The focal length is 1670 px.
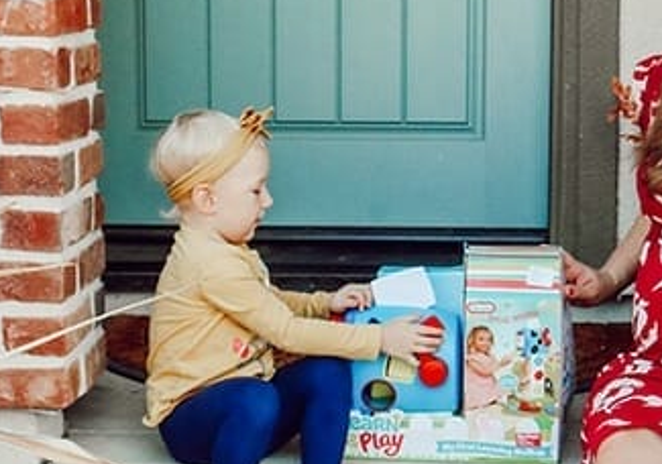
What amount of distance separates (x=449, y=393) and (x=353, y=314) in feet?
0.74

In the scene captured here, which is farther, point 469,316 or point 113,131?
point 113,131

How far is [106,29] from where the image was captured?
3.89 meters

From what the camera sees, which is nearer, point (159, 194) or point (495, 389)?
point (495, 389)

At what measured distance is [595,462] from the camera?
264 cm

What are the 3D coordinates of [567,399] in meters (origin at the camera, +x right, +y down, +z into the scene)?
(0.44, 0.31, 3.14)

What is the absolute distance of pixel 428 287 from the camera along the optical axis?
10.0 ft

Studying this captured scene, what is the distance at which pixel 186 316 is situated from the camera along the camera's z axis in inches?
117

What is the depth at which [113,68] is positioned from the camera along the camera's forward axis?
390 centimetres

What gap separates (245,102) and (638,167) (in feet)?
4.08

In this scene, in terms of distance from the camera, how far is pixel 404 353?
2.97 m

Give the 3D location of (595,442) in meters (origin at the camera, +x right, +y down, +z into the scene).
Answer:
(0.42, 0.34, 2.67)

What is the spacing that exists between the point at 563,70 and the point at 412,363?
3.28 feet

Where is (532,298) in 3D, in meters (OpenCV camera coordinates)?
(0.35, 0.12, 2.93)

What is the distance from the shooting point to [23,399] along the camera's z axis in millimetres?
2943

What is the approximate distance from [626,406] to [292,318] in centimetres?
61

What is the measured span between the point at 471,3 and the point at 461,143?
33 centimetres

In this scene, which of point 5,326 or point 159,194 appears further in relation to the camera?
point 159,194

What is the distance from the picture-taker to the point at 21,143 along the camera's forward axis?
2.88 m

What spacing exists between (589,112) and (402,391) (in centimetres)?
99

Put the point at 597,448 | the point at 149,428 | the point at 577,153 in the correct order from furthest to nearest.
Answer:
the point at 577,153 > the point at 149,428 > the point at 597,448

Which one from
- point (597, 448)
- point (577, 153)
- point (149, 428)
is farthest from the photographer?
point (577, 153)

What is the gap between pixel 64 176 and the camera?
290 cm
